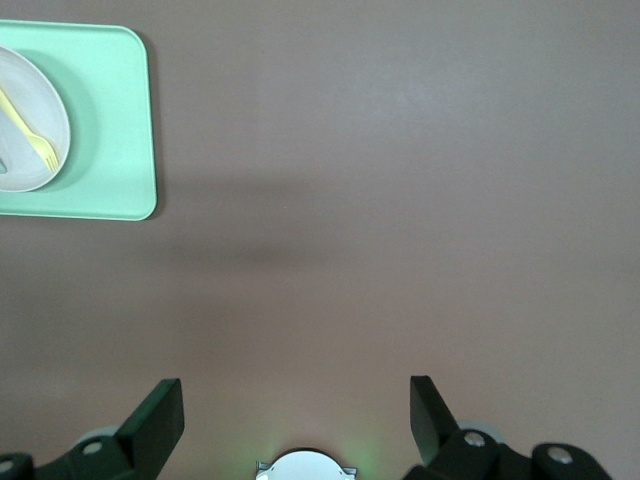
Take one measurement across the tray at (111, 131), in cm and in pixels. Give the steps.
Actual size ~ 27.1 cm
Edge pixels: (78, 24), (78, 217)
Apparent size = 217 - 24 = 193 px
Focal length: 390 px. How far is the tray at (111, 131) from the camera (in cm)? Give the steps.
Distance = focal length * actual size / apparent size = 390 * 27.1 / 193 = 54.8 cm
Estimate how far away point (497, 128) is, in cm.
53.9
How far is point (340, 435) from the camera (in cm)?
69.8
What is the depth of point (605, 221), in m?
0.572
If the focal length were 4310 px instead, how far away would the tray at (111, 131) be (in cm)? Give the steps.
Distance = focal length * actual size / apparent size = 4310 * 27.1 / 193 = 605.2 cm
